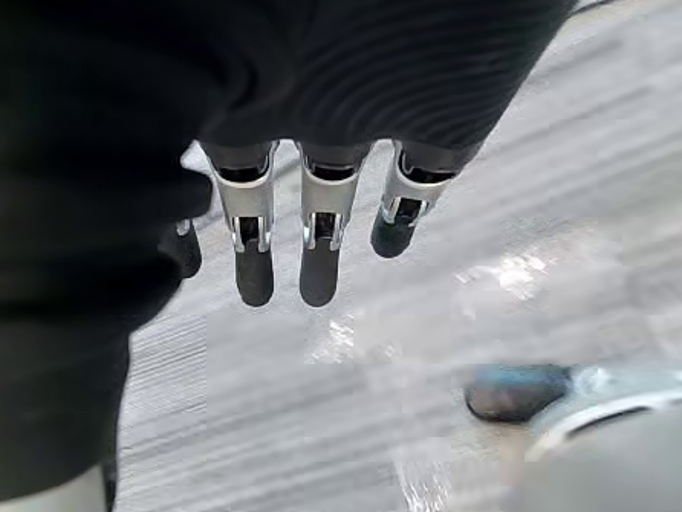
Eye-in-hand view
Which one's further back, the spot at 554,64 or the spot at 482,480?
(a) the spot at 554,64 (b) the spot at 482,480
a
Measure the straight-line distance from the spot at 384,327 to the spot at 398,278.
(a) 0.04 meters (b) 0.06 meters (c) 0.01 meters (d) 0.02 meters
b
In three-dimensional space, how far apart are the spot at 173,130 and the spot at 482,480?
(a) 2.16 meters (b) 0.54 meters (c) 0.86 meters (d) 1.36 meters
b
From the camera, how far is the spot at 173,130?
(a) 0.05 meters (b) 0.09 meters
a
